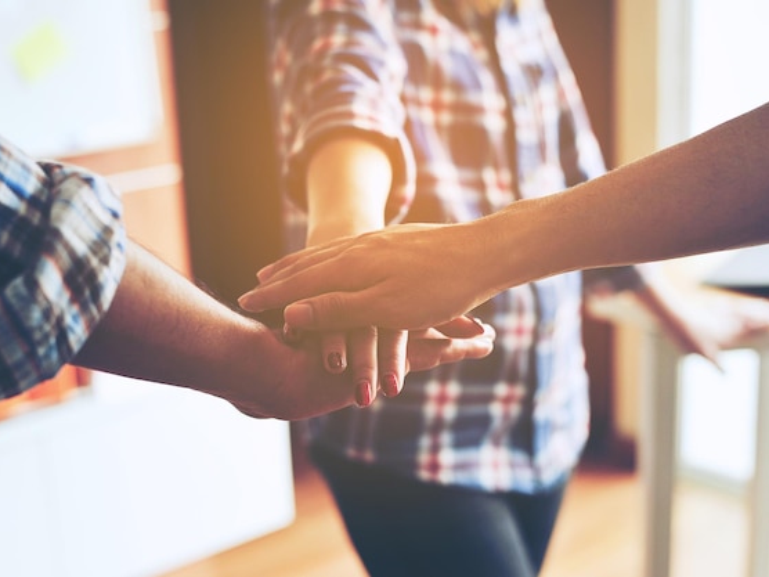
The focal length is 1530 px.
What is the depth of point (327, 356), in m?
1.034
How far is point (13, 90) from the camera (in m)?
2.192
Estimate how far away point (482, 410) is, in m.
1.291
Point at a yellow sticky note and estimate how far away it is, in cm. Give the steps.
Location: (40, 51)
Edges: (21, 76), (58, 26)
Size in the image = √((58 - 21)² + (76 - 26)²) = 62 px
Actual size ≈ 9.0 cm
Depth = focal length · actual size / size in the image = 1530 · 9.0 / 62 = 222.1 cm
